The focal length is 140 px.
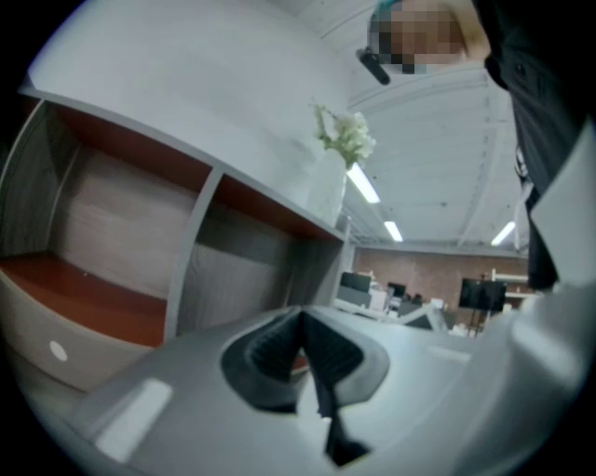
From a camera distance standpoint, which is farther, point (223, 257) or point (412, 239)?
point (412, 239)

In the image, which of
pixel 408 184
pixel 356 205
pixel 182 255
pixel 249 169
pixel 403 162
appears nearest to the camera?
pixel 182 255

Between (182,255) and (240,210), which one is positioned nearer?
(182,255)

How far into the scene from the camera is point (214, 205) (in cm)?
23.8

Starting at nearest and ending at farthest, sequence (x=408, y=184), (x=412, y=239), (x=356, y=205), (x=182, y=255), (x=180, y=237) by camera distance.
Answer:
(x=182, y=255), (x=180, y=237), (x=408, y=184), (x=356, y=205), (x=412, y=239)

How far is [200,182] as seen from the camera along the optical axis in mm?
166

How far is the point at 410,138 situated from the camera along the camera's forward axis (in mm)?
1184

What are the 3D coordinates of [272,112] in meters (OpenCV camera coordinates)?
(-0.073, -0.350, 0.309)

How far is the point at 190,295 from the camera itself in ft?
0.696

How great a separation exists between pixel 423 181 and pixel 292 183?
2.472 metres

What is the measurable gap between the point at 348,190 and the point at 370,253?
2.997 m

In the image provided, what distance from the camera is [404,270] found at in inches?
146.25

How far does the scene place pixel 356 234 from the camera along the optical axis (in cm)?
441.4

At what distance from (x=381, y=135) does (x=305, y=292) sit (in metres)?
1.943

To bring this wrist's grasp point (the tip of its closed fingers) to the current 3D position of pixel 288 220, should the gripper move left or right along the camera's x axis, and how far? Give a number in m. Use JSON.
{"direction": "left", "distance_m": 0.026}

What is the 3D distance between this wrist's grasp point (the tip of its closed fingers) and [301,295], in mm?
220

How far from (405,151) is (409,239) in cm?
343.8

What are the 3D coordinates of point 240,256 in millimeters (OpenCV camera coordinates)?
(-120, 39, 277)

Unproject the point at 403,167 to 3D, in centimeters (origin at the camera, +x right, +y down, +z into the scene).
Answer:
(151.7, -101.1, 162.8)

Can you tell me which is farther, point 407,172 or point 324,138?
point 407,172

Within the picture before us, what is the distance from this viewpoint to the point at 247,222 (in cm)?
28.3

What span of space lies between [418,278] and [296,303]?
4.814 m

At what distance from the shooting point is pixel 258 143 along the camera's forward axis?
0.293 m

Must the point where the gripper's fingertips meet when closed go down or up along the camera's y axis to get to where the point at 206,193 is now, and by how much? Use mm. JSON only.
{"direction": "up", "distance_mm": 97}

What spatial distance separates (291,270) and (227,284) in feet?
0.525

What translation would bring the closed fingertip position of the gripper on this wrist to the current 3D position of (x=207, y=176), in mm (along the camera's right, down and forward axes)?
(-118, -127, 34)

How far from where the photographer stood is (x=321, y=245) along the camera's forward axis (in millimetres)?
315
